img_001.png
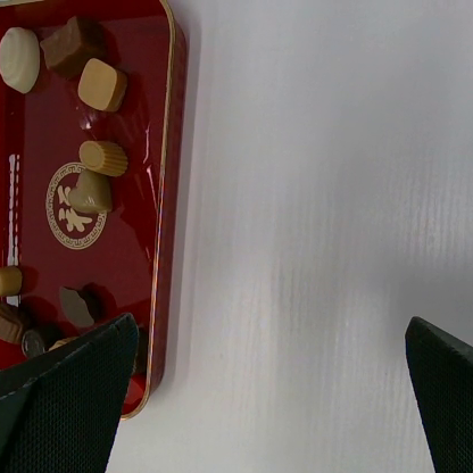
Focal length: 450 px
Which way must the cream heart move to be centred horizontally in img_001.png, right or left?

right

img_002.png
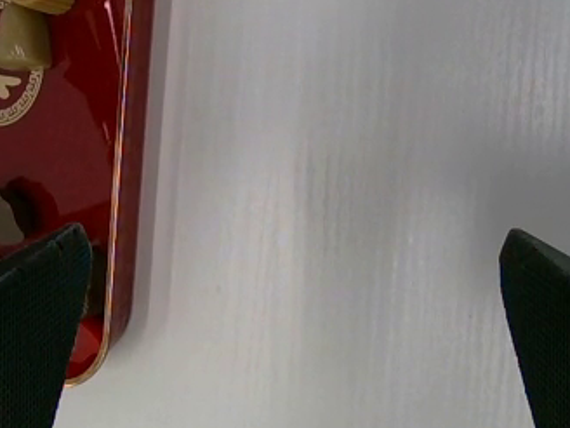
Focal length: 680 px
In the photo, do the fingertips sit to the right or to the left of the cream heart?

right

